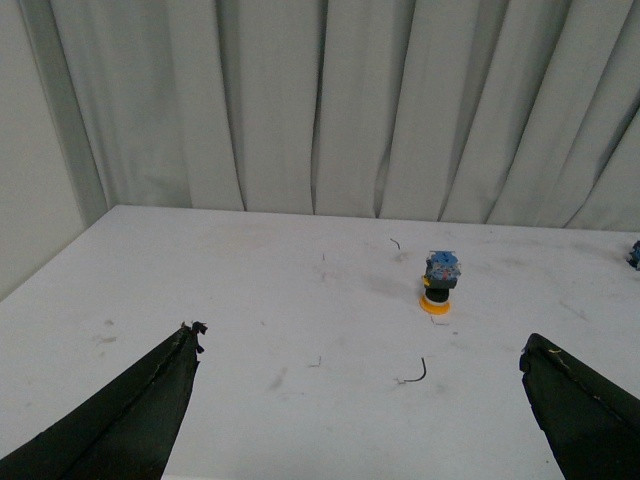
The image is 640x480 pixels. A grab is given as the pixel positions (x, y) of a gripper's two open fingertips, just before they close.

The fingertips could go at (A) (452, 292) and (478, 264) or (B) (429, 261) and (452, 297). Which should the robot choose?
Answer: B

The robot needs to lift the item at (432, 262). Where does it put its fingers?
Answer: [[422, 266], [461, 291]]

